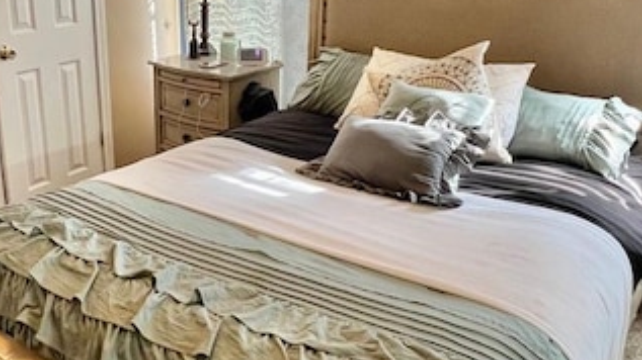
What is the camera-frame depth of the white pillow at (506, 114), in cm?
250.8
